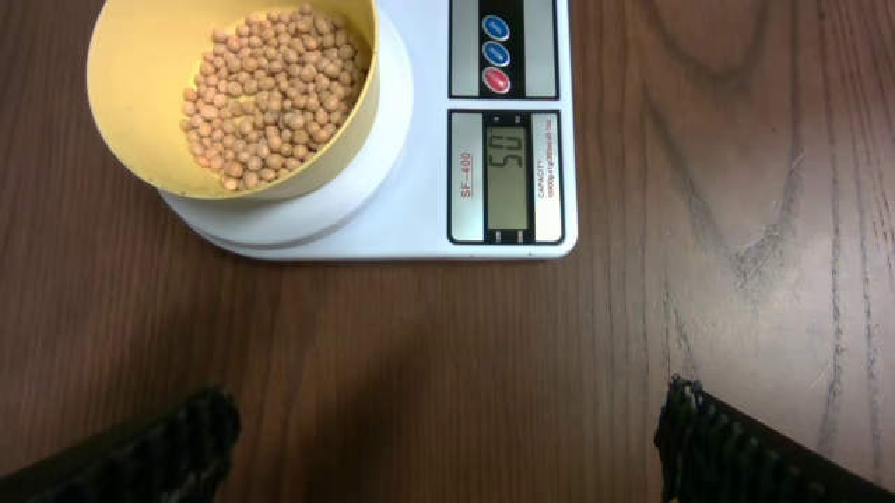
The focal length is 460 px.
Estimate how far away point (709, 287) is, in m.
0.21
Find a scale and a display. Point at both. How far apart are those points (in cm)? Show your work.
Scale: at (452, 189), depth ~ 21.6 cm
Display: at (508, 201), depth ~ 21.4 cm
Offset in the image plane ~ 2.7 cm
Depth offset = 21.6 - 21.4 = 0.2 cm
Total distance = sqrt(offset in the image plane**2 + depth offset**2) = sqrt(2.7**2 + 0.2**2) = 2.7 cm
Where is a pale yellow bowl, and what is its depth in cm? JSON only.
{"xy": [150, 42], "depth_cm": 19.5}
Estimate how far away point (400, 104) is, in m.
0.21
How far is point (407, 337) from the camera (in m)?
0.22
